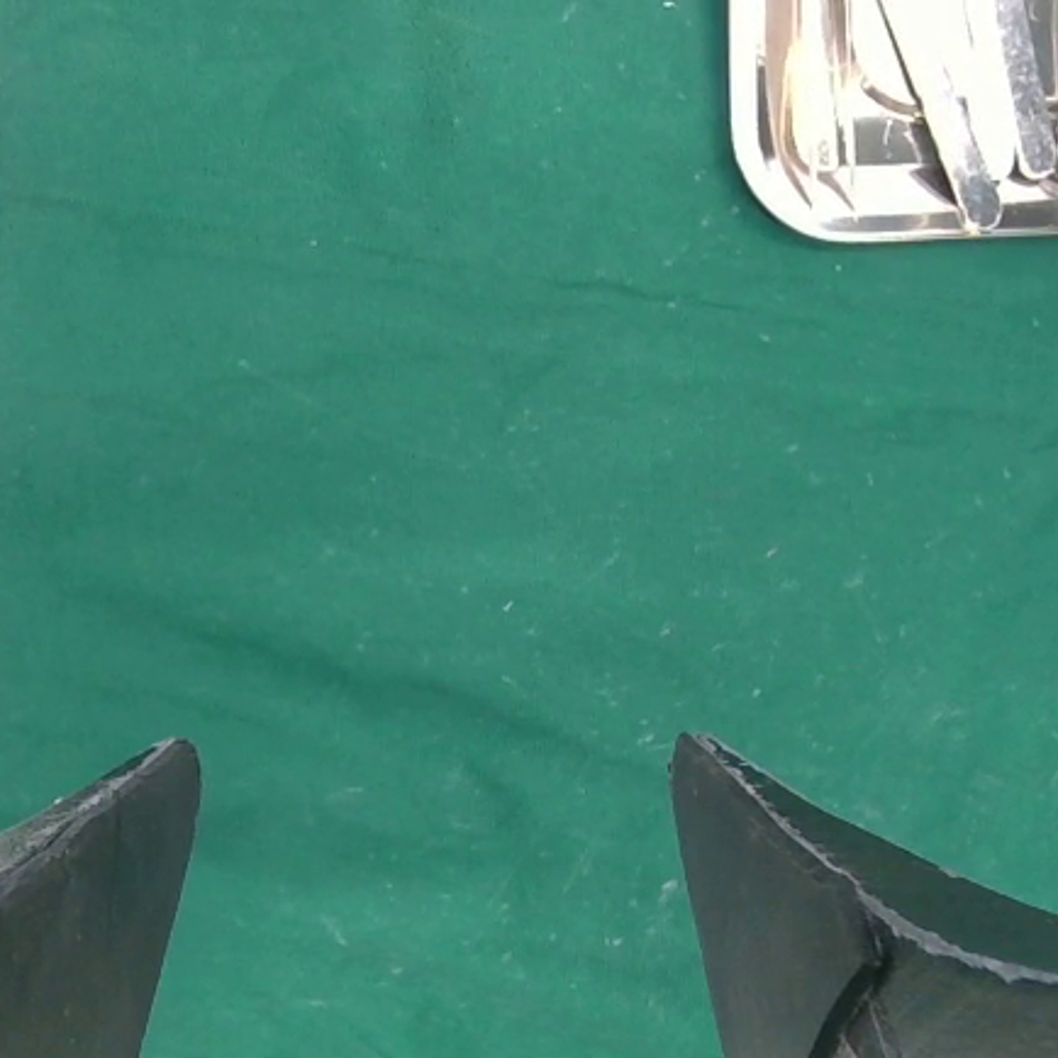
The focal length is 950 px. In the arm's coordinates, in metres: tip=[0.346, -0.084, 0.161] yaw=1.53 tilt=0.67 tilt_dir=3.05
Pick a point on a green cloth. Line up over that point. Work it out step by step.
Green cloth: pixel (427, 457)
Where the gripper would land: (437, 592)
Gap right in the image ≈ -0.003 m
Gap up in the image ≈ 0.041 m
Image right, in the arm's axes = (cos(yaw), sin(yaw)) = (cos(1.53), sin(1.53)) = (0.041, 0.999)
Image up, in the arm's axes = (-sin(yaw), cos(yaw)) = (-0.999, 0.041)
Move = gap right · image right + gap up · image up = -0.003 · (0.041, 0.999) + 0.041 · (-0.999, 0.041) = (-0.041, -0.001) m
Target = tip + move = (0.346, -0.084) + (-0.041, -0.001) = (0.305, -0.085) m
Length of the move = √((-0.041)² + (-0.001)²) = 0.041 m
Already lined up (within 0.02 m)? 0.041 ≥ 0.02, so no
